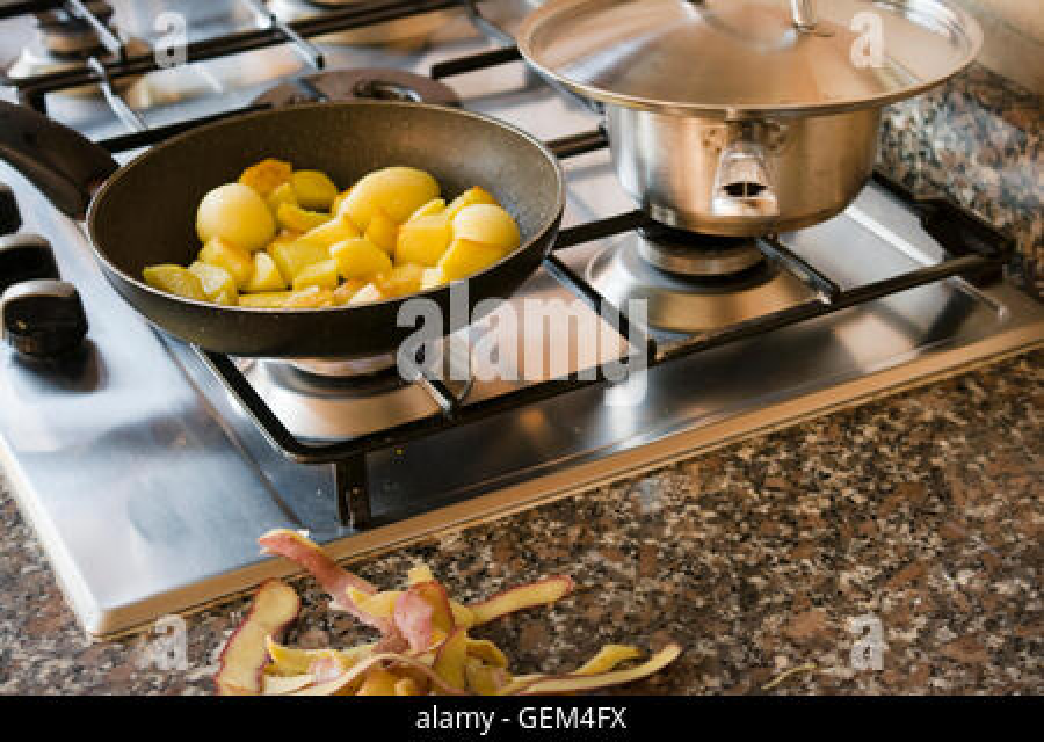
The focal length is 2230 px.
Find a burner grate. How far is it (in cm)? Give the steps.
Location: (829, 300)
Edges: (272, 439), (996, 230)
Apparent span = sqrt((996 - 272)^2 + (439 - 230)^2) = 754 px
Actual span ≈ 39.8 cm
Distance from the camera = focal length * actual span / apparent span = 2230 * 39.8 / 754 = 117.7 cm
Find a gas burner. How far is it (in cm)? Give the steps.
Location: (694, 291)
Edges: (588, 274), (813, 295)
Apparent span = sqrt((813 - 588)^2 + (295 - 274)^2) = 226 px
Actual span ≈ 12.2 cm
Distance from the camera = focal length * actual span / apparent span = 2230 * 12.2 / 226 = 120.4 cm
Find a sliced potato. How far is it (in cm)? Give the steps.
Location: (388, 193)
Edges: (342, 207), (435, 182)
Apparent span = sqrt((435 - 342)^2 + (207 - 182)^2) = 96 px
Actual span ≈ 5.1 cm
Distance from the camera = focal length * actual span / apparent span = 2230 * 5.1 / 96 = 118.5 cm
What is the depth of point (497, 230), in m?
1.123
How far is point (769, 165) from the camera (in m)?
1.120
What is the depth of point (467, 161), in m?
1.211
